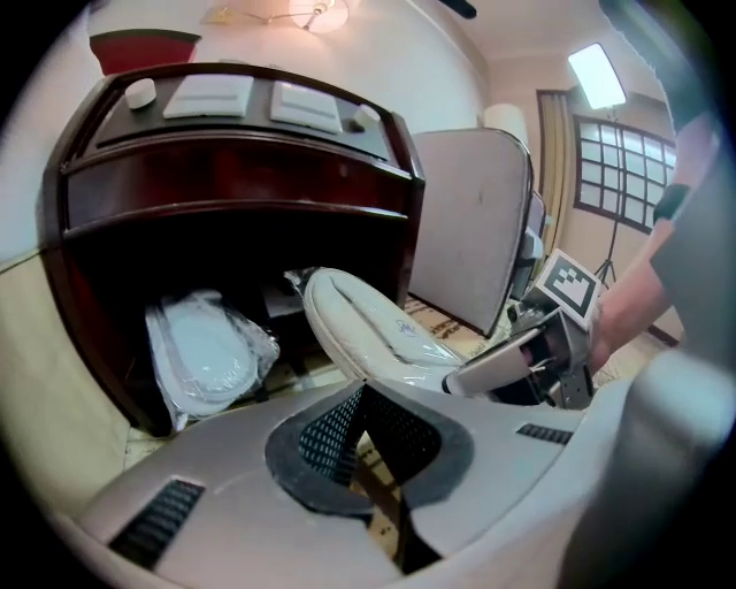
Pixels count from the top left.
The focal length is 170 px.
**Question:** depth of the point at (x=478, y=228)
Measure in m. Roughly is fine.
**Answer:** 0.46 m

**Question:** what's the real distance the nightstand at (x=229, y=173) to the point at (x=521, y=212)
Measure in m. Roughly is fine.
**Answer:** 0.60 m

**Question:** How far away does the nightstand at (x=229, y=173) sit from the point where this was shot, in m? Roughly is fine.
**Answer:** 0.12 m

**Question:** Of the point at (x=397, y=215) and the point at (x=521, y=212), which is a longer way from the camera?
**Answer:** The point at (x=521, y=212)

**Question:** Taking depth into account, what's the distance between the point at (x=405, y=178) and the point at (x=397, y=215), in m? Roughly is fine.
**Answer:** 0.06 m

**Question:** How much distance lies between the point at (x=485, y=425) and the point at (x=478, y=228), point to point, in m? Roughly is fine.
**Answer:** 0.57 m

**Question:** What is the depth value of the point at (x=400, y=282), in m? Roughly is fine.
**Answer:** 0.31 m

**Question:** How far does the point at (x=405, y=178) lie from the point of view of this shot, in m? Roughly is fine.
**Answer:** 0.24 m

